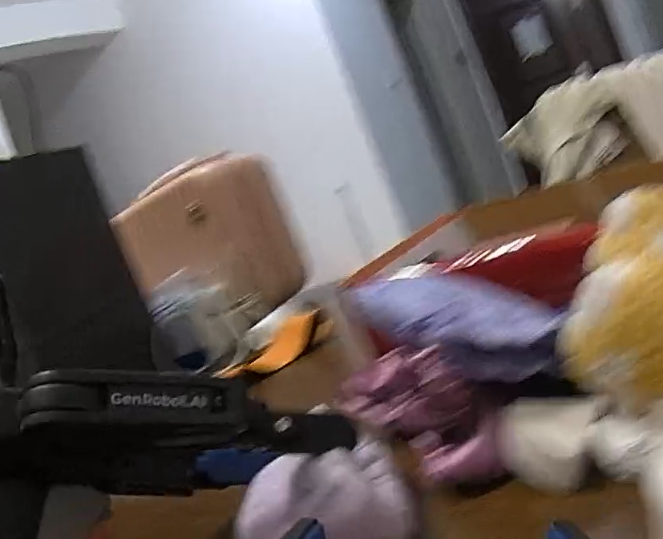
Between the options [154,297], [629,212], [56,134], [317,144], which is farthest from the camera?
[56,134]

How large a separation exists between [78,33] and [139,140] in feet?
2.797

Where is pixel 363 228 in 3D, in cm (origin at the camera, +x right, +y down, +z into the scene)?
(16.5, -21.5, 316.6)

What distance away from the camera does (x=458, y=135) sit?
4.072 meters

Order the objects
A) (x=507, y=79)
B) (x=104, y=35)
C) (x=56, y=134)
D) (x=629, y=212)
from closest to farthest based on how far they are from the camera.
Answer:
(x=629, y=212) → (x=104, y=35) → (x=56, y=134) → (x=507, y=79)

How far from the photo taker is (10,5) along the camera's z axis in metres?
2.917

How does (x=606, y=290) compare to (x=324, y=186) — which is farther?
(x=324, y=186)

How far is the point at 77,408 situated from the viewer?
0.184 metres

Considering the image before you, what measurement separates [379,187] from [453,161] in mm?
1049

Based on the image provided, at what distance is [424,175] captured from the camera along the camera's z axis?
3.431 meters

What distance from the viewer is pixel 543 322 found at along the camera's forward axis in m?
0.246

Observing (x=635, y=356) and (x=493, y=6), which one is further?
(x=493, y=6)

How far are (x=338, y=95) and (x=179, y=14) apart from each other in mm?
1202

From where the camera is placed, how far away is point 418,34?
3974mm

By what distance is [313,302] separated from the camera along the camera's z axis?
0.834 m

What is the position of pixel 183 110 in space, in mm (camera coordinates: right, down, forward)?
(-913, -985, 3482)

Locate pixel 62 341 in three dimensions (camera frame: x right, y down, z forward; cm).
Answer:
(-27.1, 5.8, 55.2)

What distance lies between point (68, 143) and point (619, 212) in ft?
14.655

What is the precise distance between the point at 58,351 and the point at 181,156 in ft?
10.576

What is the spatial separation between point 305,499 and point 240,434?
0.033 metres

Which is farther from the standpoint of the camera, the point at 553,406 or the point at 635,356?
the point at 553,406

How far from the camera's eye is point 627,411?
0.651 ft

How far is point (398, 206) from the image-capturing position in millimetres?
3076
